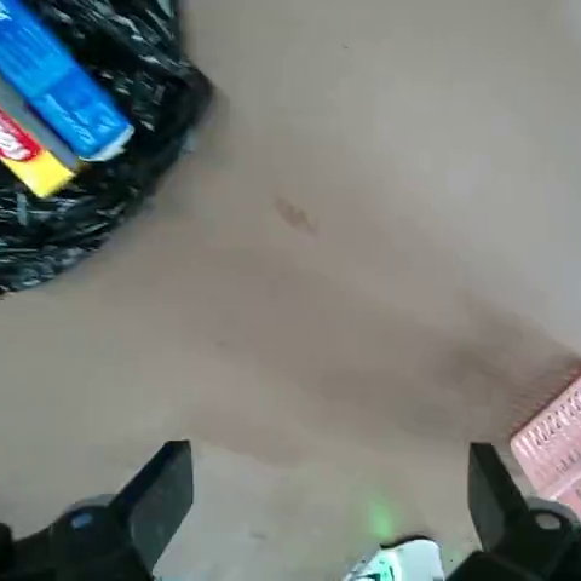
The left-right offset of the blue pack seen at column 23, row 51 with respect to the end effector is 27 centimeters to the left.
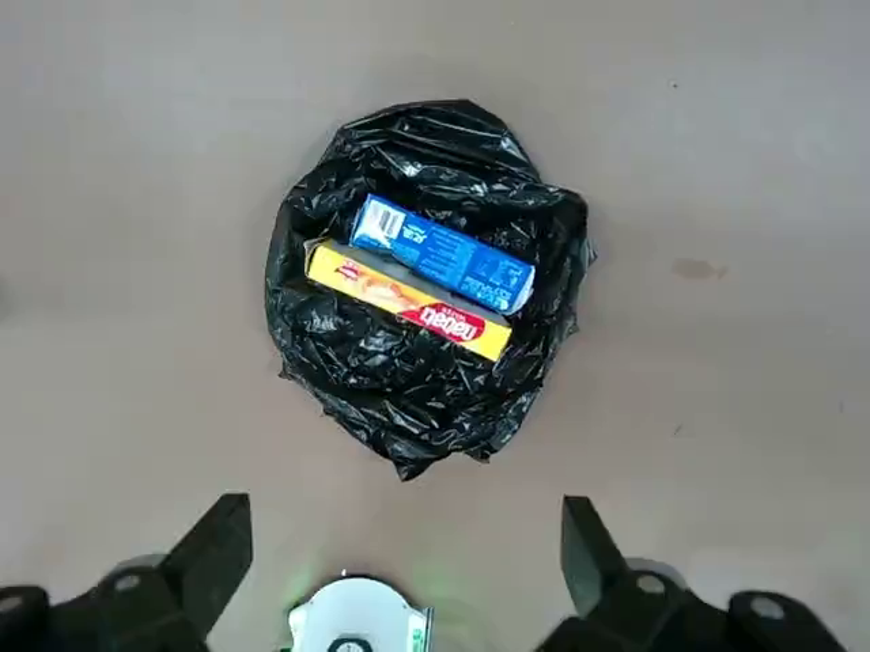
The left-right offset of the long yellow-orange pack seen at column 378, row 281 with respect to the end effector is 5 centimeters to the left.
